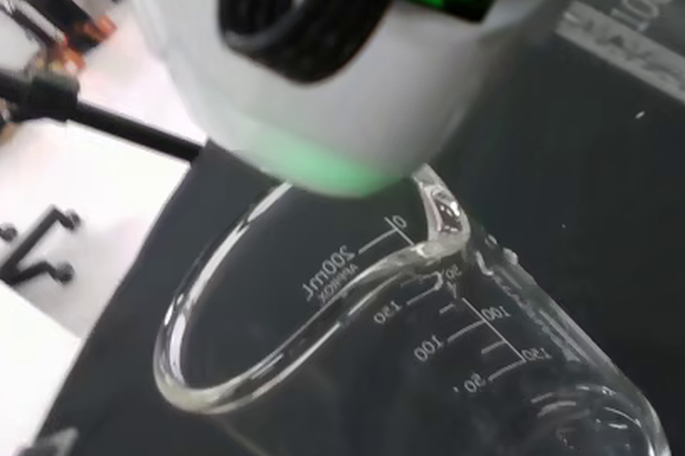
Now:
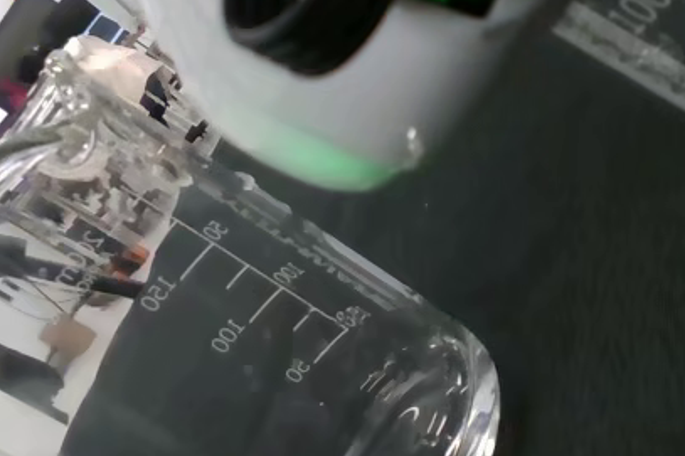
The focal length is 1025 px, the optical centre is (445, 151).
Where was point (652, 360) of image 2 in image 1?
out of view
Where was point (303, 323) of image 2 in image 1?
[489, 348]
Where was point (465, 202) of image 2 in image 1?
[607, 240]
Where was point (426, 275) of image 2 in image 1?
[566, 300]
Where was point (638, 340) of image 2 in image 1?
out of view
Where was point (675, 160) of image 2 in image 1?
out of view
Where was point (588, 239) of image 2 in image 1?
out of view
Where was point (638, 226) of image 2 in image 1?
out of view
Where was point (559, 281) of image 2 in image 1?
out of view
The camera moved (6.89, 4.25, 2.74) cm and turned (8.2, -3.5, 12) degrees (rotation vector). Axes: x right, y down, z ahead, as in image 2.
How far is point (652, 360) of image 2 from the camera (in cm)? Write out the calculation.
In image 1: out of view, so can't triangulate
Estimated depth ≈ 15.8 cm
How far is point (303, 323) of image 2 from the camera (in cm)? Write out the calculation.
In image 1: (489, 348)
Lens distortion: small
Corrected for the turn = (489, 348) rotated by (-8.2, 3.5, -12) degrees = (612, 485)
Disparity in x = 612 − 303 = 309 px
Pixels from centre = 612 − 445 = 167 px
Depth = (focal length × move right − pixels from centre × move ahead) ÷ disparity = (1025 × 6.89 − 167 × 2.74) ÷ 309 = (7062.25 − 457.58) ÷ 309 = 6604.67 ÷ 309 = 21.4 cm
